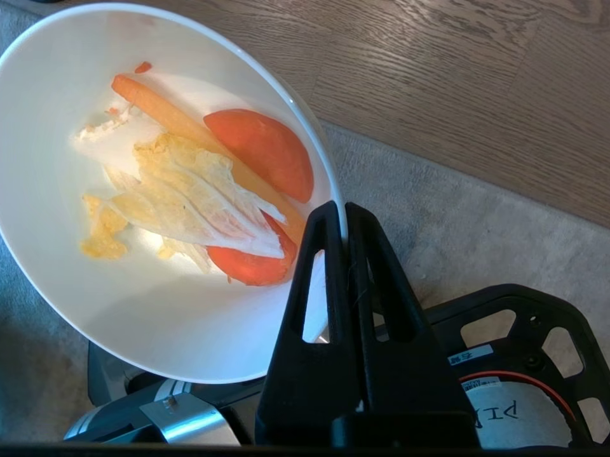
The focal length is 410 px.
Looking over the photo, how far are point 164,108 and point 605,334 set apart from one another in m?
0.922

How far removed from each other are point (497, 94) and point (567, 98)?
112 millimetres

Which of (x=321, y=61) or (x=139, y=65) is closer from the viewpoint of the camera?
(x=139, y=65)

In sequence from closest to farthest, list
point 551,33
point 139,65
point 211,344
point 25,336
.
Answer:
1. point 139,65
2. point 211,344
3. point 551,33
4. point 25,336

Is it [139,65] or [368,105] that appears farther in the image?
[368,105]

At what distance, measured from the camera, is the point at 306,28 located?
0.667m

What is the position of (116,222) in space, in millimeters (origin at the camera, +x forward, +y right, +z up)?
(158, -73, 2)

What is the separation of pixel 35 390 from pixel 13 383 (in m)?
0.056

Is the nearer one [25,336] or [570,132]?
[570,132]

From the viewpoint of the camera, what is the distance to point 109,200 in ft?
0.504

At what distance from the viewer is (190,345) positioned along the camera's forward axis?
0.154 meters

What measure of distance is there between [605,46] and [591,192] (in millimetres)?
234

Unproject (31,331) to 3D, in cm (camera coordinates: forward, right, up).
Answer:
(90.7, -61.0, -22.9)

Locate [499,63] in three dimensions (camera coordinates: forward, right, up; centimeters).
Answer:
(65.3, 31.4, 26.7)

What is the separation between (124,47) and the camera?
124 millimetres

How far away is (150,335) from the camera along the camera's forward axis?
0.510 ft

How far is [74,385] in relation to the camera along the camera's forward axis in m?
0.946

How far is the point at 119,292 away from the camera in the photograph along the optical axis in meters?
0.159

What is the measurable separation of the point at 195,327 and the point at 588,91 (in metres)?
0.748

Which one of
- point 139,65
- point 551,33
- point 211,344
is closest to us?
point 139,65

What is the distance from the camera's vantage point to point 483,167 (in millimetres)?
705

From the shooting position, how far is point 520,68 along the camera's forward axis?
0.651m

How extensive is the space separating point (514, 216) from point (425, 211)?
157 mm
